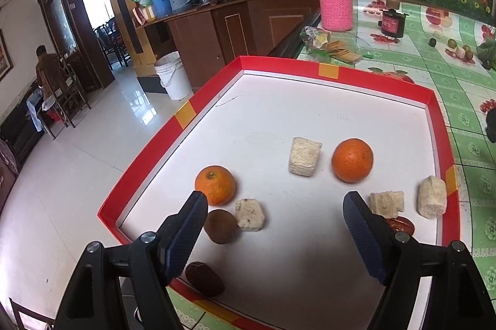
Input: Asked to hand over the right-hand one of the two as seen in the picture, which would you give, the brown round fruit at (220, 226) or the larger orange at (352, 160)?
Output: The larger orange
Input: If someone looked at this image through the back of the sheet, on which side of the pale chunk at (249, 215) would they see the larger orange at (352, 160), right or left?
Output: Left
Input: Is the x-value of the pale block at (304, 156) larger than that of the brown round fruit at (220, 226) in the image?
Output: Yes
